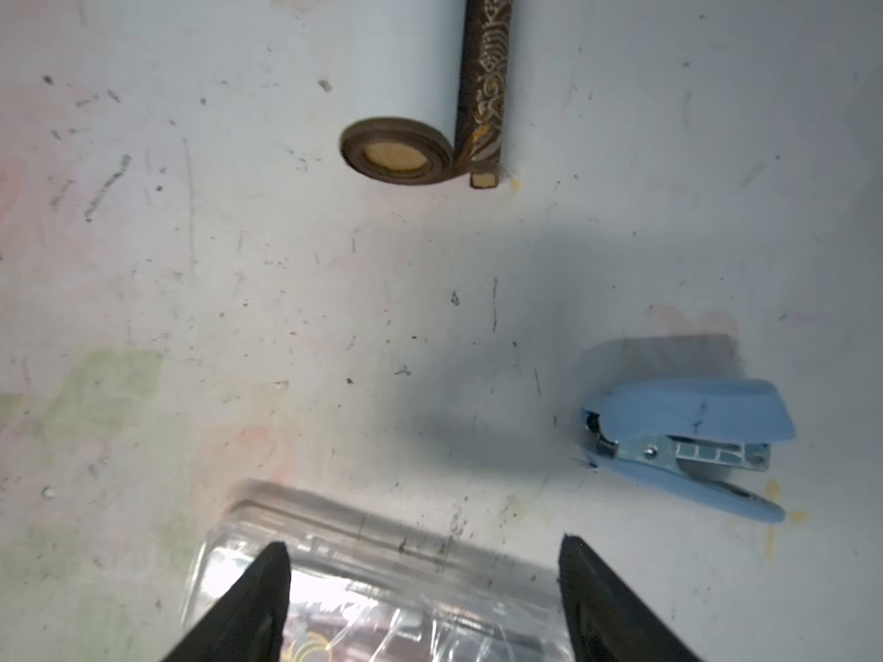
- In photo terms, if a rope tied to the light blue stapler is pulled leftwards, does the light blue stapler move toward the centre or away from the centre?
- toward the centre
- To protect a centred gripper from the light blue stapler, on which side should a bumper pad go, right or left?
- right
